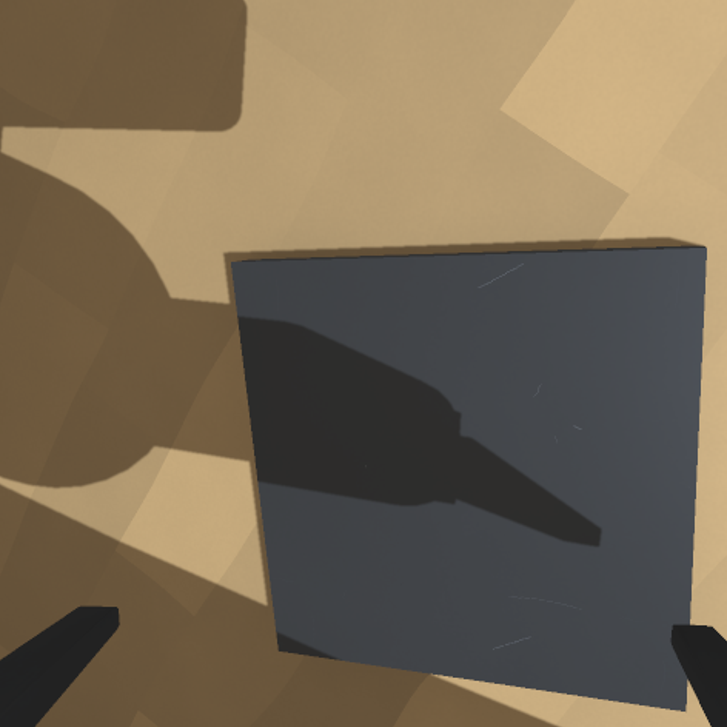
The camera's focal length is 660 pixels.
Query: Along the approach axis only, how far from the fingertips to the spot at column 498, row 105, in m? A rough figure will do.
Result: 0.03
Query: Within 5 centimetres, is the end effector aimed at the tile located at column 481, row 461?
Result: yes
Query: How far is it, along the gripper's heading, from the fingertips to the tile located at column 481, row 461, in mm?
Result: 30
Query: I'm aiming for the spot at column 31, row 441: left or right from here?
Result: left
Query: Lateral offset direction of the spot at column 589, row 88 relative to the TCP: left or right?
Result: right
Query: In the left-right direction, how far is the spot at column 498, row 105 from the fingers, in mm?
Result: right 17
